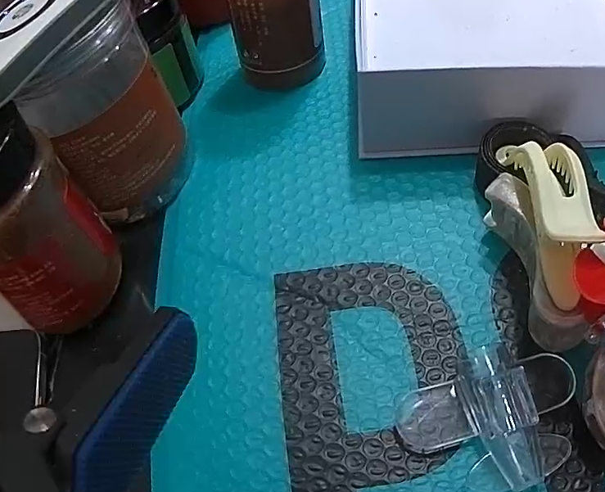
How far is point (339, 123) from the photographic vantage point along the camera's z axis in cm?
29.0

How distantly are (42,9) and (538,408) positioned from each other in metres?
0.268

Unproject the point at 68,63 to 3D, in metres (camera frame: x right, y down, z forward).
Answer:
(-0.105, -0.073, 0.192)

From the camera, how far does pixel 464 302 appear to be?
0.216 m

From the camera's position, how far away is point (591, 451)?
16.7 centimetres

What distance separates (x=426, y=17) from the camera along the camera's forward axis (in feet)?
1.110

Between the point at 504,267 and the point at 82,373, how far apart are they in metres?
0.213

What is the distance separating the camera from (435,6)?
0.344 m

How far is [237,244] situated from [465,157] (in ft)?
0.430

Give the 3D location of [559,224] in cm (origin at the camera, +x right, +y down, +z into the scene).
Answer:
(9.1, -0.6, 16.2)

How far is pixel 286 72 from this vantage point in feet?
0.997

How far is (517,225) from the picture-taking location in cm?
20.2

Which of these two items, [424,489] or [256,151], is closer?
[424,489]

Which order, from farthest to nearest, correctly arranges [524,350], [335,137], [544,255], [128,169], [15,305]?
[335,137] → [128,169] → [15,305] → [524,350] → [544,255]

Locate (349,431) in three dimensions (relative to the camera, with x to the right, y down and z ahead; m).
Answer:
(0.016, 0.075, 0.192)

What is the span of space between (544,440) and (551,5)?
13.06 inches

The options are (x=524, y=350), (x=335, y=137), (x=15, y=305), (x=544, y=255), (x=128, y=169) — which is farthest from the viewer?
(x=335, y=137)

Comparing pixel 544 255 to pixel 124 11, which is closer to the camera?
pixel 544 255

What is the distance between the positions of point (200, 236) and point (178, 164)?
0.045 metres

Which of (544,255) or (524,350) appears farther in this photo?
(524,350)

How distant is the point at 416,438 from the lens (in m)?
0.185

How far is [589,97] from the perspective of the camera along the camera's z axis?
222 millimetres

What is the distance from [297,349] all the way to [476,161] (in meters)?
0.139
